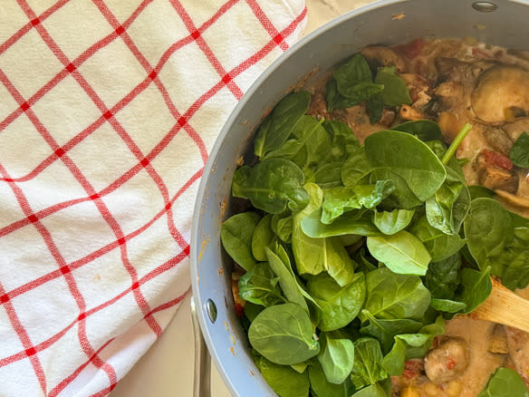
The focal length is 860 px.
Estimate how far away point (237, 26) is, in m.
0.489
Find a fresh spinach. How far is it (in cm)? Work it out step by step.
Location: (405, 163)
Opposite edges: (366, 138), (440, 185)
Size in pixels = sqrt((440 - 366)^2 + (185 - 138)^2) = 88 px
True size: about 4.6 cm
Depth = focal length * true size / size in pixels = 860 * 4.6 / 88 = 45.0 cm
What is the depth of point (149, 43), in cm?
49.1
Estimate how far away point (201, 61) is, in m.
0.490
